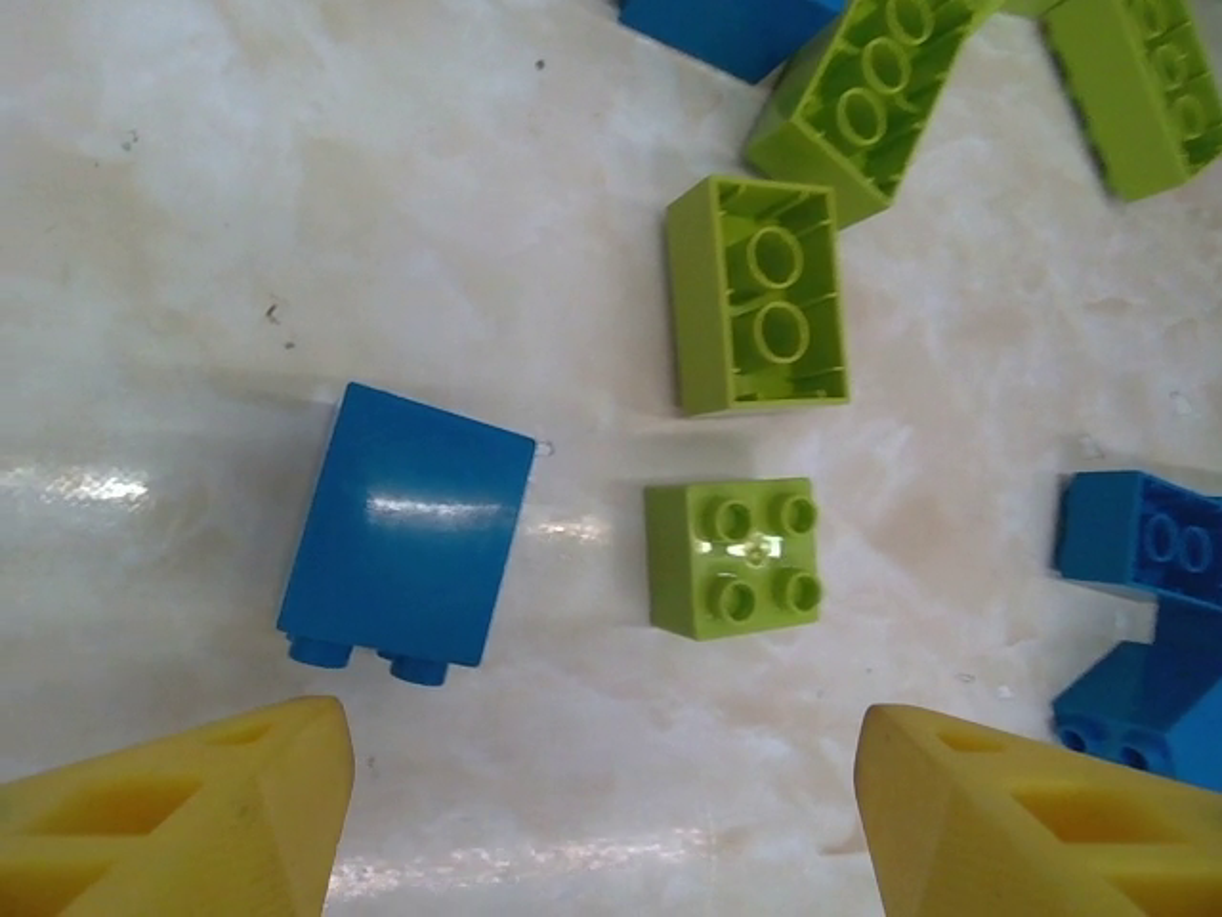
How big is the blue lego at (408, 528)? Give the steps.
Physical span ≈ 3.8 cm
Endpoints: (376, 650), (441, 411)
Apparent span = √((441 - 376)² + (650 - 411)²) = 248 px
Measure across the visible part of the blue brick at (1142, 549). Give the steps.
Physical span ≈ 3.3 cm
Endpoints: (1135, 593), (1155, 478)
Apparent span = √((1155 - 1135)² + (593 - 478)²) = 117 px
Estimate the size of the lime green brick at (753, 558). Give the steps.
Physical span ≈ 3.5 cm
Endpoints: (650, 564), (814, 555)
Apparent span = √((814 - 650)² + (564 - 555)²) = 164 px
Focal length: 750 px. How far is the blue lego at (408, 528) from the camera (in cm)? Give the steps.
Depth = focal length · physical span / apparent span = 750 · 3.8 / 248 = 11.5 cm
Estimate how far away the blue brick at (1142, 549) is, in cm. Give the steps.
Depth = focal length · physical span / apparent span = 750 · 3.3 / 117 = 21.2 cm
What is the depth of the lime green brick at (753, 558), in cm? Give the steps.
Depth = focal length · physical span / apparent span = 750 · 3.5 / 164 = 16.0 cm
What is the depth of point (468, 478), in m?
0.121
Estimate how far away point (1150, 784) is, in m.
0.070
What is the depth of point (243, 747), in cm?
7.7
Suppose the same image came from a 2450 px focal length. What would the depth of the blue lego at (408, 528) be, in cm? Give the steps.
Depth = focal length · physical span / apparent span = 2450 · 3.8 / 248 = 37.5 cm
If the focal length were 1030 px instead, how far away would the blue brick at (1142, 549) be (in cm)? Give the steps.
Depth = focal length · physical span / apparent span = 1030 · 3.3 / 117 = 29.1 cm
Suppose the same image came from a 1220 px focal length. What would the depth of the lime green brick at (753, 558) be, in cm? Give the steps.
Depth = focal length · physical span / apparent span = 1220 · 3.5 / 164 = 26.0 cm
